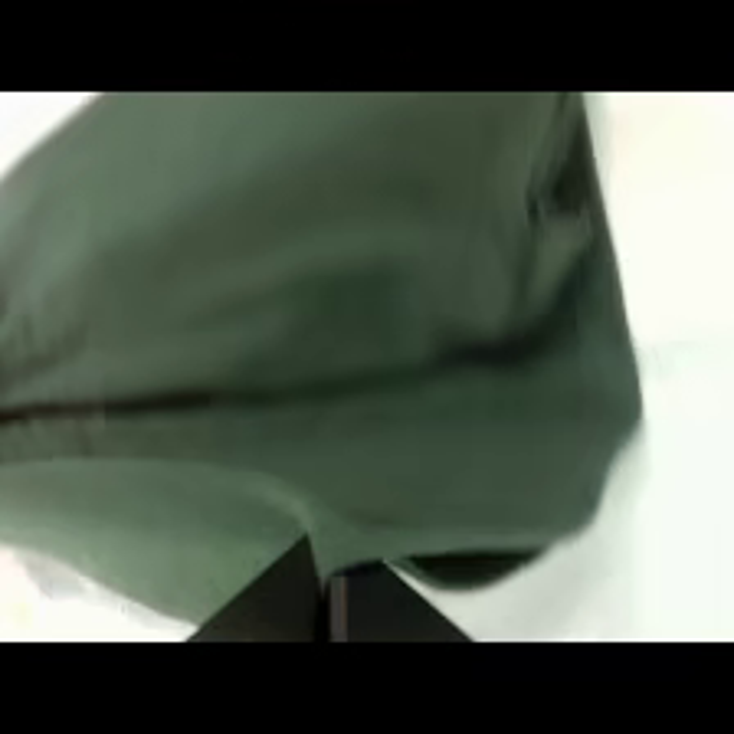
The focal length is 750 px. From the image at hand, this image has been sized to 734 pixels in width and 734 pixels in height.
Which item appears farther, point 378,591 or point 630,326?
point 630,326

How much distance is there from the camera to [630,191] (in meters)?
0.216

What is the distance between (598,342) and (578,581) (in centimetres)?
8.8

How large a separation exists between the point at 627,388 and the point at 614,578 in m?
0.069

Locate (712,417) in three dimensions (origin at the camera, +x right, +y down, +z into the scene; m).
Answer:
(0.115, 0.003, 0.219)

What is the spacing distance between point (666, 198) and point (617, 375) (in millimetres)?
55

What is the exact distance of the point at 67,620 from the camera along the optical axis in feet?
1.947

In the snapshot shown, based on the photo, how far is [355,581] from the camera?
15.9 cm

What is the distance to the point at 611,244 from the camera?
0.225m

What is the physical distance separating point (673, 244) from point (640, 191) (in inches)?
0.69

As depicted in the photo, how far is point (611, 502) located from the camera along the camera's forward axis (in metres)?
0.250

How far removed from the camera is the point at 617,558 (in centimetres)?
25.5

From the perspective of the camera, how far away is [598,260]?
0.229 meters

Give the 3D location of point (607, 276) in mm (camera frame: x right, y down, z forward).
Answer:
(88, -40, 228)

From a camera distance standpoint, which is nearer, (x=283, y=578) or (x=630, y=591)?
(x=283, y=578)

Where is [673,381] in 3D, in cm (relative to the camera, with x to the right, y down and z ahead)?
(10.6, -0.8, 22.4)

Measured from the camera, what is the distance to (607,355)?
0.775 feet

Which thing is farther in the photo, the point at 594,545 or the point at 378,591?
the point at 594,545

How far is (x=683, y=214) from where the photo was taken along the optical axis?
20.9 centimetres
